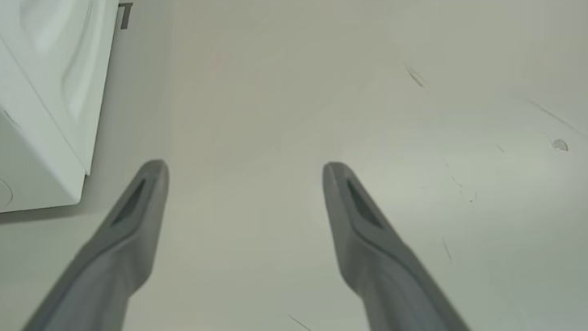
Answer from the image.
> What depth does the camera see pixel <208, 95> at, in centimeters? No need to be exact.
About 50 cm
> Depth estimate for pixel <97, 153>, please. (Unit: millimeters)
About 436 mm
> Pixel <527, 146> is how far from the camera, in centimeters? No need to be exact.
About 48 cm
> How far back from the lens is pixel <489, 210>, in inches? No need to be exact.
About 17 in
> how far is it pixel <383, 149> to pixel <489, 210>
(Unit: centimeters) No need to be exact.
About 12 cm
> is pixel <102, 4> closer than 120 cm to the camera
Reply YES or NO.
YES
